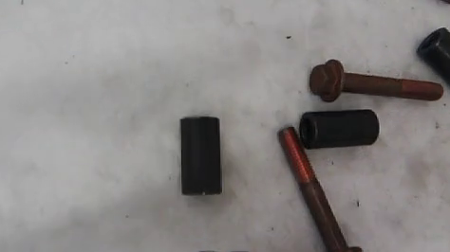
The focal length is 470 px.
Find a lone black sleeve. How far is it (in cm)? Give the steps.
Pixel: (199, 155)
Edges: (199, 116), (202, 194)
Apparent size = sqrt((202 - 199)^2 + (194 - 116)^2) = 78 px
Actual size ≈ 3.4 cm
Depth = focal length * actual size / apparent size = 470 * 3.4 / 78 = 20.5 cm
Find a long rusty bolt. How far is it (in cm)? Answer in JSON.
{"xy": [320, 201], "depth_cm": 22.1}
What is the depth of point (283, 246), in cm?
22.4
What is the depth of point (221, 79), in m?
0.224
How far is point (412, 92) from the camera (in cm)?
24.1
